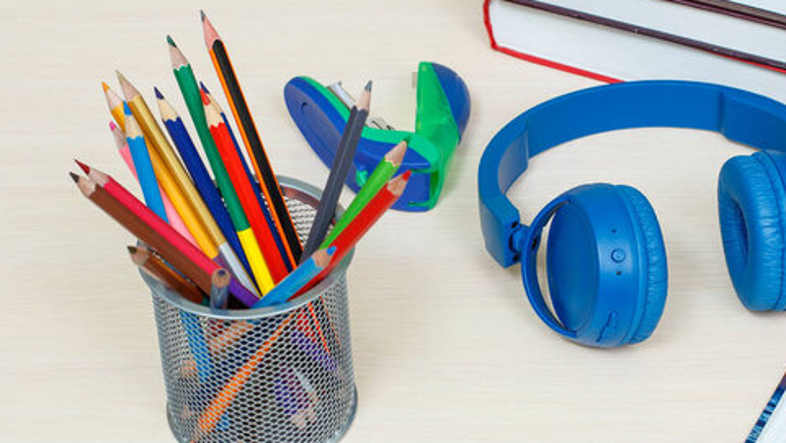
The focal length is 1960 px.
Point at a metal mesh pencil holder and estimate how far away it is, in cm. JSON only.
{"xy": [260, 368], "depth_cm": 77.3}
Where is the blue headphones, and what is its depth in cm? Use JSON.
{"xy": [629, 226], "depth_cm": 81.0}
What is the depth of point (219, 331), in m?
0.765
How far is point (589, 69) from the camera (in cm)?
101.8
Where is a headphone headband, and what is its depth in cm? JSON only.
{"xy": [643, 113], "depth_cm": 96.8}
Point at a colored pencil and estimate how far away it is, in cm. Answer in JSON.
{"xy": [252, 141], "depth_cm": 77.5}
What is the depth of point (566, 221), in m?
0.839
